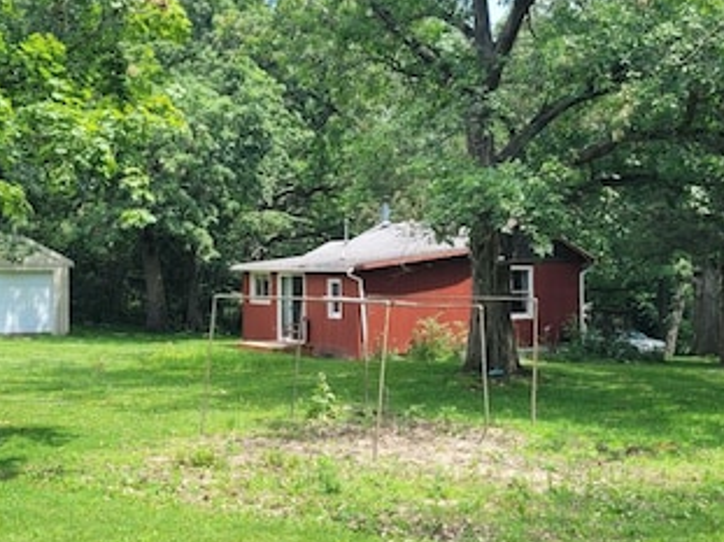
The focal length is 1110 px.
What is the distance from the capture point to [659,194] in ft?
66.3

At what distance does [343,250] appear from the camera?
1209 inches

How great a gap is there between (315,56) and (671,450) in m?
11.1

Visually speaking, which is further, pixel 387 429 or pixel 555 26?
pixel 555 26

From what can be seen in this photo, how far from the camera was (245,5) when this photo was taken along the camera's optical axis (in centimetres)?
3941

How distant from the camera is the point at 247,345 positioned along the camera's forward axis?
30.4 metres

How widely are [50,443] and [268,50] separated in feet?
39.1

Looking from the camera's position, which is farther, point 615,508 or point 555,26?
point 555,26

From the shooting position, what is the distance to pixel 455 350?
25.1 m

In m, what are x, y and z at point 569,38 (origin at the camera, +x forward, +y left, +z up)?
(16.52, -3.03, 3.42)

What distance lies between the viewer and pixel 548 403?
658 inches

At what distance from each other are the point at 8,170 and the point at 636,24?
8.97 meters

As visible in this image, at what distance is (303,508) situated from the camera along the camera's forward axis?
29.6 feet

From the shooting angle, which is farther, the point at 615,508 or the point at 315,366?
the point at 315,366

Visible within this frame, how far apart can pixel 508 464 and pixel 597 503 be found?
1954 millimetres

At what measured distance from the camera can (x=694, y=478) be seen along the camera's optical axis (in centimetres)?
1074

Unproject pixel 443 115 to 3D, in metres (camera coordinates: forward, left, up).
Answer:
(17.74, -1.28, 2.48)

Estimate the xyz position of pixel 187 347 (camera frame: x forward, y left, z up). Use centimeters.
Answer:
(2897, 462, -203)

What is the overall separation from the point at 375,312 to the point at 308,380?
6581 mm

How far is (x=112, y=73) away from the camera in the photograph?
11256 millimetres

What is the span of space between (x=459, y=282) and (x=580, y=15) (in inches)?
411

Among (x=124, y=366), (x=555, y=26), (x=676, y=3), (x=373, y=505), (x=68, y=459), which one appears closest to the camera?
(x=373, y=505)

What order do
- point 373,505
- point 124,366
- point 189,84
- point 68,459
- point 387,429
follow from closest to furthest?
point 373,505
point 68,459
point 387,429
point 124,366
point 189,84
